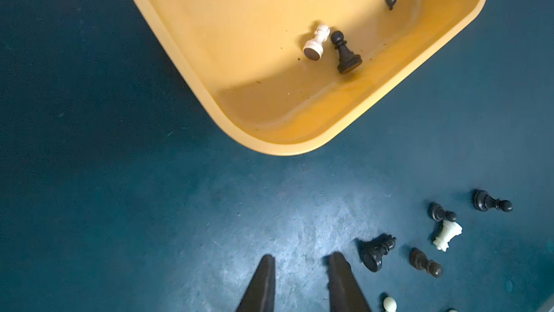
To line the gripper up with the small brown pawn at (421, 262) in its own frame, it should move 110 millimeters right and 123 millimeters down.
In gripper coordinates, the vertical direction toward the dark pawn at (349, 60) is up.
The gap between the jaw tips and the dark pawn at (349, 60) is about 156 millimeters.
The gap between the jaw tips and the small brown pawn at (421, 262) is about 192 millimeters.
